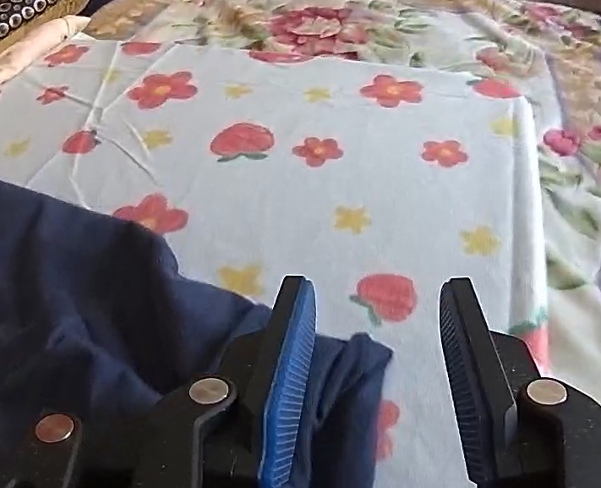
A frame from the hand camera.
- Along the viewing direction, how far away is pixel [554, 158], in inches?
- 30.5 in.
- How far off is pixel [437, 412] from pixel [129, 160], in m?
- 0.277 m.
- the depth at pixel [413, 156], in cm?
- 36.5 cm.
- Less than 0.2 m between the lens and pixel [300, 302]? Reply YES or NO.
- YES.
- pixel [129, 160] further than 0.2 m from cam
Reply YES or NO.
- YES.
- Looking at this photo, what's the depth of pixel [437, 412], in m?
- 0.228 m.
